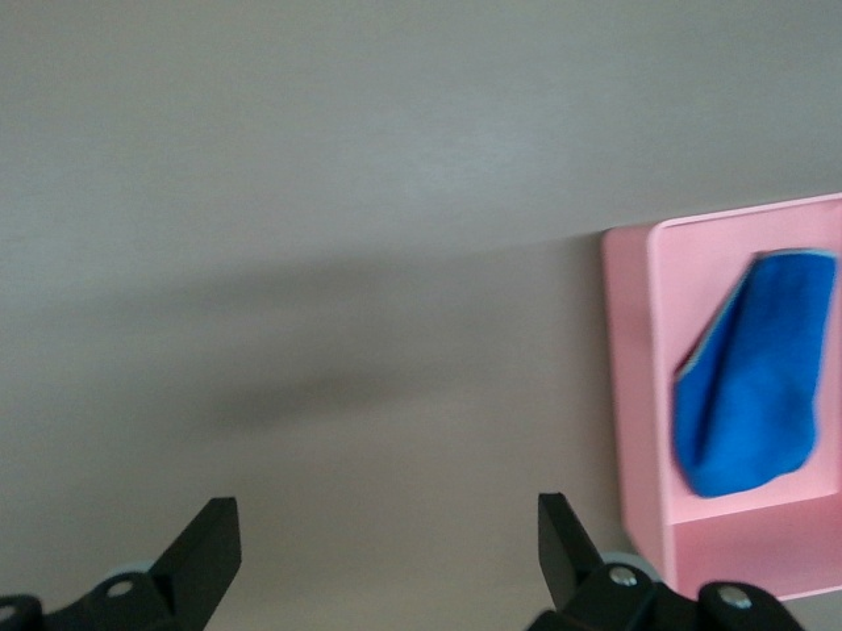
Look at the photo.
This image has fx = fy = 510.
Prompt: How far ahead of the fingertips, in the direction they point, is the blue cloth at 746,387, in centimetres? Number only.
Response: 26.7

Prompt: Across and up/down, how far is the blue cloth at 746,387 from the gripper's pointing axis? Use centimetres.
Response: right 29.2, down 3.2

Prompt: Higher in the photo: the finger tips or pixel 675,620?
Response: the finger tips

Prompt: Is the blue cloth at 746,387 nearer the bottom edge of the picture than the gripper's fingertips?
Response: no

